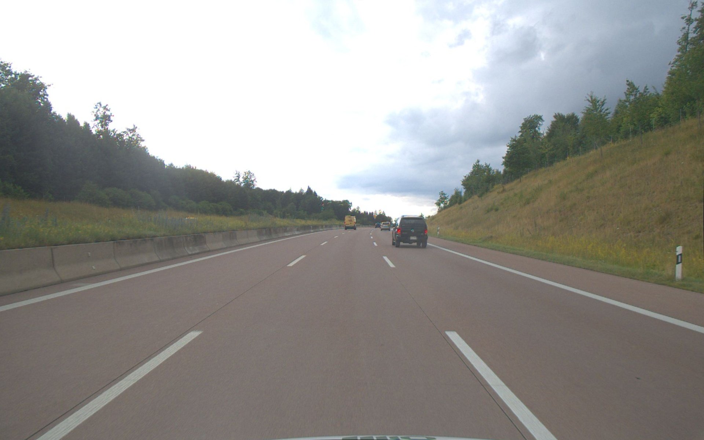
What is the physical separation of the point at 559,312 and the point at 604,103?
2269 inches

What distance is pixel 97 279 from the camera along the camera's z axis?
1443 cm

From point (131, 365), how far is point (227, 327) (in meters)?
2.25

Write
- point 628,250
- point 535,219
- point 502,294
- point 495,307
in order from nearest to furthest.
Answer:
point 495,307 → point 502,294 → point 628,250 → point 535,219

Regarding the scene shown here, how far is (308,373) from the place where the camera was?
5829mm

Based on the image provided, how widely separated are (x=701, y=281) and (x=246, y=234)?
27769mm

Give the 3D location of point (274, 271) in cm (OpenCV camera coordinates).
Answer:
(-246, 154, 1741)

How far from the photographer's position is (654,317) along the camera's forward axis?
970 centimetres

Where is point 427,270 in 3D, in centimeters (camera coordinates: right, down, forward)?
(215, 159, 1824)

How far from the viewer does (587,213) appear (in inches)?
1546

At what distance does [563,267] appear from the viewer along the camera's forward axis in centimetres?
2056

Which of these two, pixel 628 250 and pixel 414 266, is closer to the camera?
pixel 414 266

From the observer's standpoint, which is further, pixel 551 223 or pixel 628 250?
pixel 551 223

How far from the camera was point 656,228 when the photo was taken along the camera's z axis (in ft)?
91.5

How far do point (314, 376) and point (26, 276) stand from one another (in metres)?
9.26

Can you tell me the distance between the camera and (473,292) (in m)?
12.9

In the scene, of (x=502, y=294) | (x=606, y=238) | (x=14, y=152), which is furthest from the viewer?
(x=14, y=152)

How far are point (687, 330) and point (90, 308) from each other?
935 centimetres

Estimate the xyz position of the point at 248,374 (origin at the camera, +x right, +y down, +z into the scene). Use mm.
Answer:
(-1080, 1486, 5834)

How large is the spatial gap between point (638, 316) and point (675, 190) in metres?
25.2

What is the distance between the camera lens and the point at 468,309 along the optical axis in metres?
10.3

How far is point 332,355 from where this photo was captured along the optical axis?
6786 mm

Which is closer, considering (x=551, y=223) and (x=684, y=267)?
(x=684, y=267)
